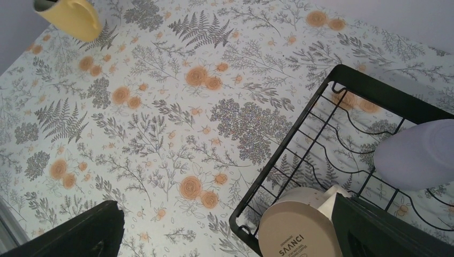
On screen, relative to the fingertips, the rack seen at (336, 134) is higher.
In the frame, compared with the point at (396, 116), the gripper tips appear lower.
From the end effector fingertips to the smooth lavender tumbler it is 10.0 in.
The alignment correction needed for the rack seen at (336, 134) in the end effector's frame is 6.4 in to the right and 3.4 in down.
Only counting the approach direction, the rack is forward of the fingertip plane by 10.0 in.
